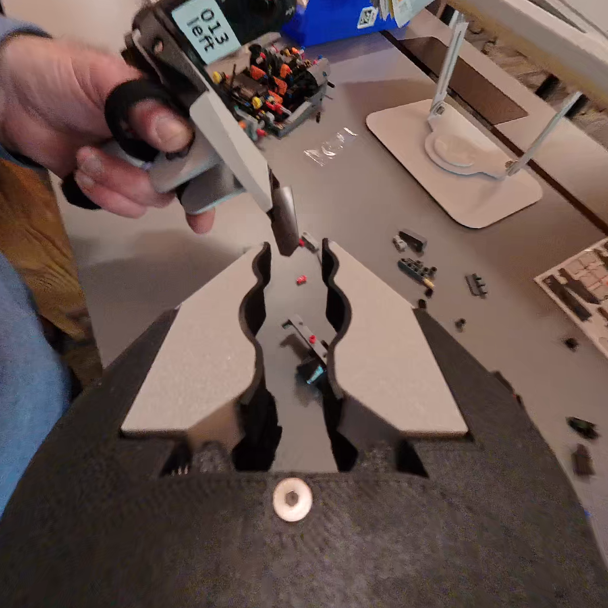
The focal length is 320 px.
**Which of the two, the spot at (198,1) or the spot at (103,291), is further from the camera?
A: the spot at (103,291) B: the spot at (198,1)**
A: the spot at (103,291)

**What is the depth value of the spot at (534,287)?
A: 20 centimetres B: 36 centimetres**
B: 36 centimetres

**Who is nearer to the camera, the spot at (533,274) or the spot at (19,28)?
A: the spot at (533,274) B: the spot at (19,28)**
B: the spot at (19,28)

**Say which is more distant from the camera: the spot at (588,443) or the spot at (541,309).
A: the spot at (588,443) B: the spot at (541,309)**
B: the spot at (541,309)

**What's the straight distance from the spot at (534,287) over to the spot at (533,274)? (in cm) Roughly is fine.**
2 centimetres

